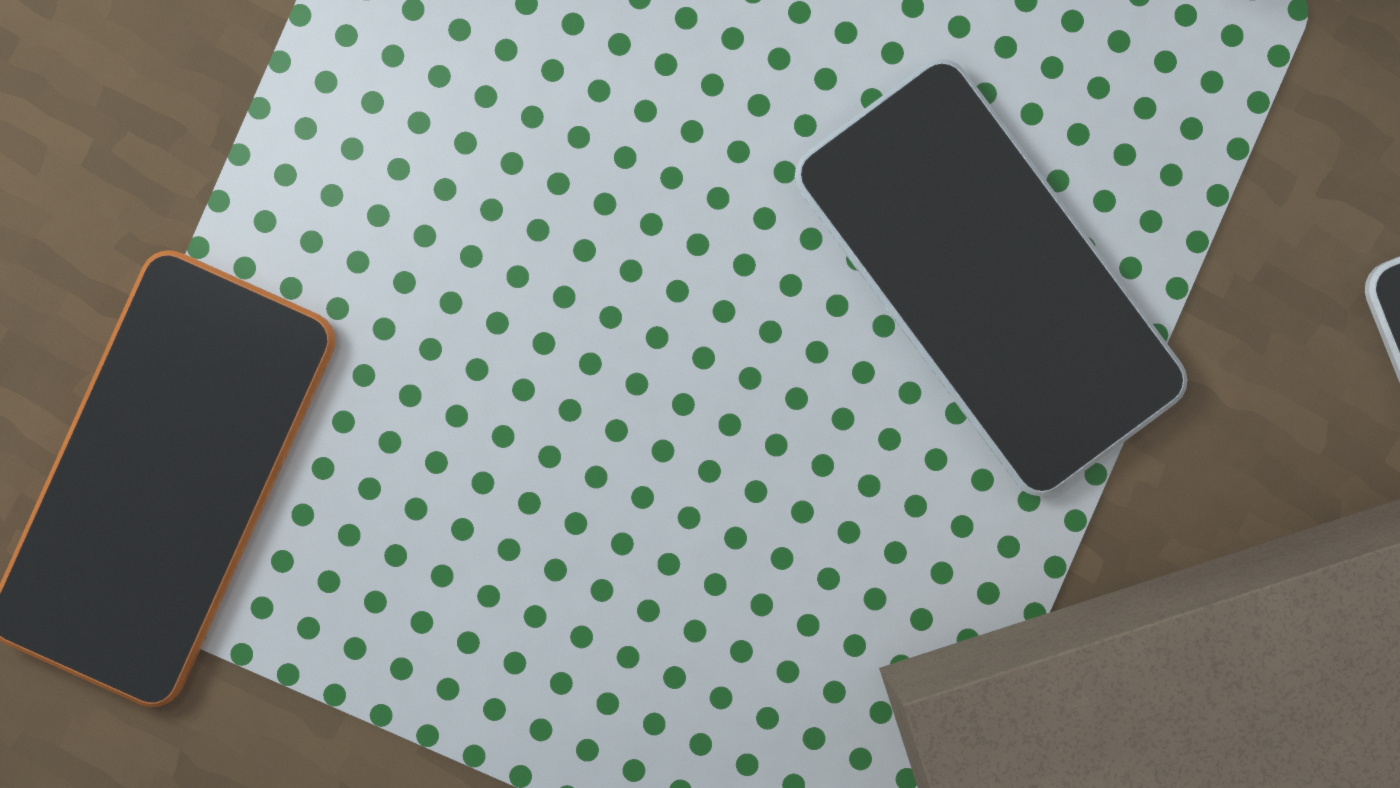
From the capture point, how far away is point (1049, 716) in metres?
0.668

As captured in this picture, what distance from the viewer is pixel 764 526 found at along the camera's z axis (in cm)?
75.9

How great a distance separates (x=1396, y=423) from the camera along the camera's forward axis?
76.0 centimetres

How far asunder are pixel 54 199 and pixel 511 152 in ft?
0.559

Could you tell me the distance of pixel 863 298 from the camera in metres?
0.759

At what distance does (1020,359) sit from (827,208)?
90 mm

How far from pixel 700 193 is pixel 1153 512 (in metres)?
0.205

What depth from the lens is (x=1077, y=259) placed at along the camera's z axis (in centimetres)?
75.0

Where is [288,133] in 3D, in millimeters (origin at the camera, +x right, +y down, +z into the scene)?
(-152, -96, 759)

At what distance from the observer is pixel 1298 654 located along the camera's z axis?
0.668 m

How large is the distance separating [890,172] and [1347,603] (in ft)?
0.726

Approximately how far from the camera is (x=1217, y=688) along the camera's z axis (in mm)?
668

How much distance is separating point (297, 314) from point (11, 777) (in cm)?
20.3

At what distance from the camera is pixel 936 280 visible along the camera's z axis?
2.462ft

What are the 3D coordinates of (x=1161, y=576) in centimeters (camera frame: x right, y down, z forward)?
(17.0, 6.7, 75.7)

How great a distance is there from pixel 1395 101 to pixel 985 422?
19.4cm

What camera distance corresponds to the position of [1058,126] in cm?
75.9

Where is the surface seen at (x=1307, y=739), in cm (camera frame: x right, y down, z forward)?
(19.8, 11.3, 66.8)
